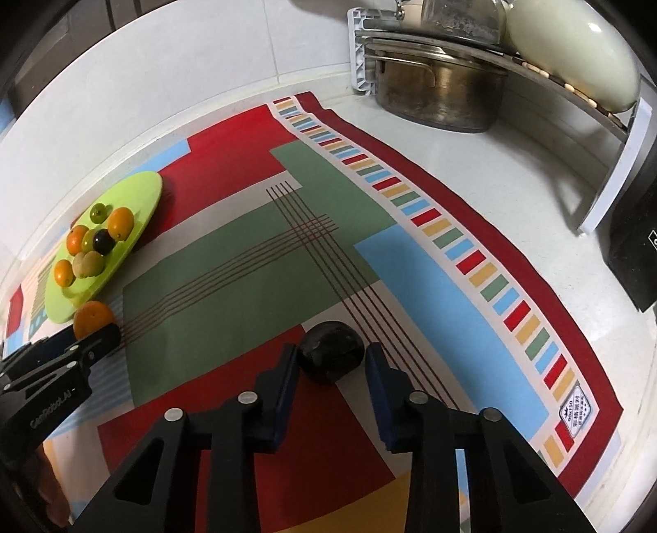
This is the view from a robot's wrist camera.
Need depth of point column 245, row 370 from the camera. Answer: 12.7 centimeters
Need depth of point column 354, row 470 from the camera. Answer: 9.7 centimeters
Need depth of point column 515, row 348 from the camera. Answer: 11.8 centimeters
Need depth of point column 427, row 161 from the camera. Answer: 21.8 centimeters
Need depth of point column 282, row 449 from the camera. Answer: 10.4 centimeters
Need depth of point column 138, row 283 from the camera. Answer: 16.6 centimeters
